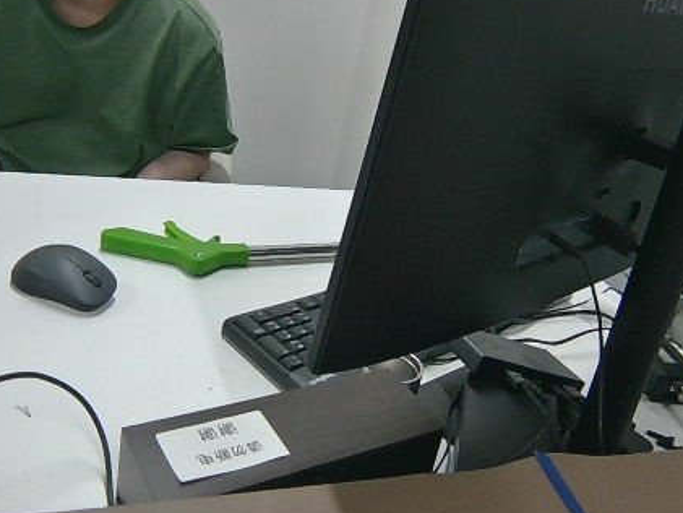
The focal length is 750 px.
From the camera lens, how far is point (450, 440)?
65.6 cm

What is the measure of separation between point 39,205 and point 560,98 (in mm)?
670

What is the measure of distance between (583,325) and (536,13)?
54.8cm

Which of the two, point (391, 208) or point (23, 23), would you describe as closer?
point (391, 208)

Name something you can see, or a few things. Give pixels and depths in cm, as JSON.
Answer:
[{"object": "monitor", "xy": [550, 143], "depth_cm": 51.9}]

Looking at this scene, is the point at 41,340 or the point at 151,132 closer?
the point at 41,340

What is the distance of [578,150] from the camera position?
546mm

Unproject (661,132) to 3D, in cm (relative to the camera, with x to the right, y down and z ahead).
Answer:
(26.8, -10.4, 61.8)

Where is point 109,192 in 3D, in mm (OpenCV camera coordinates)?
(-305, -85, 990)

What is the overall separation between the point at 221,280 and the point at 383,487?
1.420 feet

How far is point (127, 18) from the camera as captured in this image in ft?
3.98

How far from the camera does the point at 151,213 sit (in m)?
0.96

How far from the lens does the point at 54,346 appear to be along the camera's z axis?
693 millimetres

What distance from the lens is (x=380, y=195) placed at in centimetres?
43.9

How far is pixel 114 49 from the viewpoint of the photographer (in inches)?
48.38

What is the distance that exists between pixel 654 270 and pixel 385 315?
0.730ft

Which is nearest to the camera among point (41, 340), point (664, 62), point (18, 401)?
point (664, 62)

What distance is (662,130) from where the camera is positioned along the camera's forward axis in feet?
2.03
